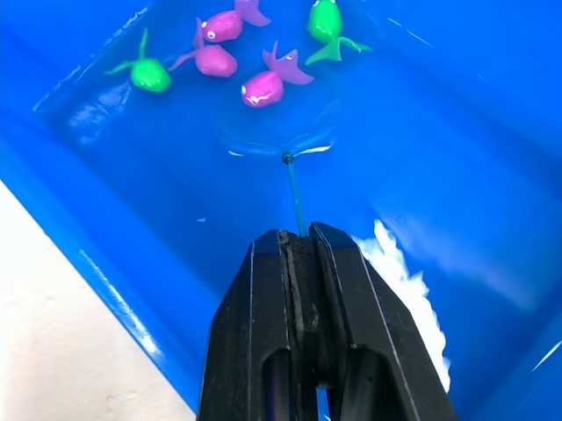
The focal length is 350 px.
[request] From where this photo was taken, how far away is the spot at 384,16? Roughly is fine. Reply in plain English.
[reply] It's roughly 0.19 metres from the lens.
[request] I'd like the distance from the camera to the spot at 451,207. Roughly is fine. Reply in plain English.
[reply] Its depth is about 0.17 metres.
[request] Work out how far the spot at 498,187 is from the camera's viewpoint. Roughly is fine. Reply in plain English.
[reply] Its depth is about 0.17 metres.
